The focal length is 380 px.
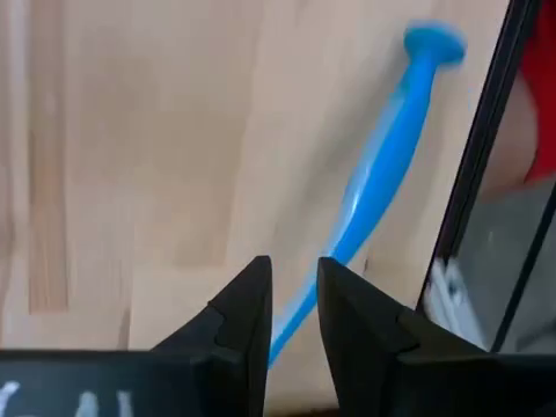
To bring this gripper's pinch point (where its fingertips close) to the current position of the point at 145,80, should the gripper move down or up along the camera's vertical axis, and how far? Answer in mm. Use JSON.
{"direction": "up", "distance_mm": 73}

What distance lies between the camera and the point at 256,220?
192 millimetres

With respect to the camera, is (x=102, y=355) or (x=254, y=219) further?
(x=254, y=219)

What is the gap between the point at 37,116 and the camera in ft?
0.466

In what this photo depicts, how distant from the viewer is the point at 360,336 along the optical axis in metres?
0.073

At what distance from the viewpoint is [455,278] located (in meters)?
0.257

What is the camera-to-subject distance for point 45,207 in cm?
15.3

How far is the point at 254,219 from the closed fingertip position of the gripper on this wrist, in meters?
0.085

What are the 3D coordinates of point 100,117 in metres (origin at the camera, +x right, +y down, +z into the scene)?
(-0.072, -0.037, 0.150)

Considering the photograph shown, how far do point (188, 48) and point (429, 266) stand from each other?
0.657 feet

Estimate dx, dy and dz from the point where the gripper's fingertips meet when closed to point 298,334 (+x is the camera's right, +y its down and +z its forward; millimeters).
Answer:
(5, 57, 118)

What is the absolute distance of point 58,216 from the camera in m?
0.156

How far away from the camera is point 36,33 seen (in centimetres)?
13.4

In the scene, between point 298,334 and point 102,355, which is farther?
point 298,334

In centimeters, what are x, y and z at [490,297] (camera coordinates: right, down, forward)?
(16.1, 6.7, 28.8)

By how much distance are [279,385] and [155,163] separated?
0.524ft

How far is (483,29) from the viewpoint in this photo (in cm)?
20.7

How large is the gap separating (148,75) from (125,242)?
2.94 inches

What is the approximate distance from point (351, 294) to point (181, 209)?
0.114 meters

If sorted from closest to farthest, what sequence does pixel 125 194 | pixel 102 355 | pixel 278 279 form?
pixel 102 355
pixel 125 194
pixel 278 279

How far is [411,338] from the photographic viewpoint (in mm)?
63

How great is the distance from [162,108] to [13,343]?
12.7cm

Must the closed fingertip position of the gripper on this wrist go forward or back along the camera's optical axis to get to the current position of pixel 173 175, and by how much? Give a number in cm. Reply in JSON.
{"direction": "forward", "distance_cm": 5.9}

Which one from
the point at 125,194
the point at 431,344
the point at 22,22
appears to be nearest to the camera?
the point at 431,344

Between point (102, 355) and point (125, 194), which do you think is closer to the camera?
point (102, 355)

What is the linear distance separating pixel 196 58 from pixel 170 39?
12 mm

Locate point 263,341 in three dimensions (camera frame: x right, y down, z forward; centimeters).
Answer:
(-0.3, 2.5, 7.2)
